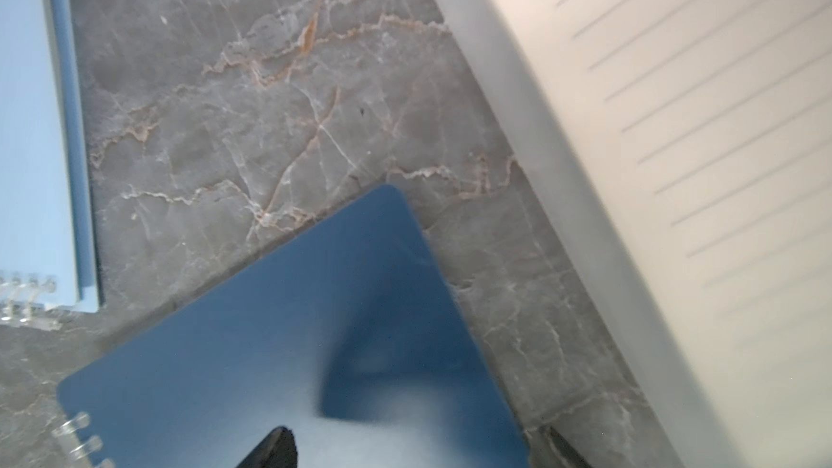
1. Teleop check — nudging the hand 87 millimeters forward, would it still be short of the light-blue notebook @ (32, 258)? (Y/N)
N
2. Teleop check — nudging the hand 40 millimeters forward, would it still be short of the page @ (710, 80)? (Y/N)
N
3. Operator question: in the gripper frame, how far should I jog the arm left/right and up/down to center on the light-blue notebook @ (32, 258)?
Left: 14.7 centimeters, up: 3.3 centimeters
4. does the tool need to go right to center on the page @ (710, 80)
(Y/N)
Y
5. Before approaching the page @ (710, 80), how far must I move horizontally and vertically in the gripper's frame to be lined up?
Right: 6.9 centimeters, up: 8.9 centimeters
